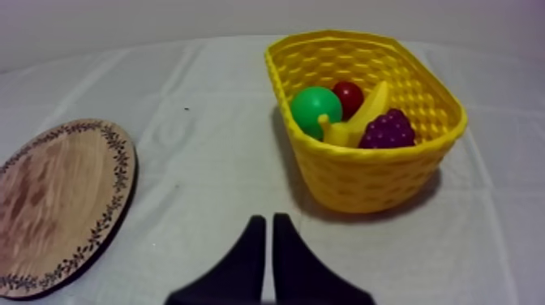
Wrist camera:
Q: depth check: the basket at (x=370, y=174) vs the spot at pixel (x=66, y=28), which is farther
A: the spot at pixel (x=66, y=28)
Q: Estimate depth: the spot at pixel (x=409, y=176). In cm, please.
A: approx. 26.1 centimeters
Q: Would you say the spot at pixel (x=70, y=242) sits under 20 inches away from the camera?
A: yes
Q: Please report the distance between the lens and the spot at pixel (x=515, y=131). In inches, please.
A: approx. 15.6 inches
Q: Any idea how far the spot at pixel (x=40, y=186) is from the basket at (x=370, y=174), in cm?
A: approx. 43.2 centimeters
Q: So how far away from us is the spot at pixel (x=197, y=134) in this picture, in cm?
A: approx. 41.5 centimeters
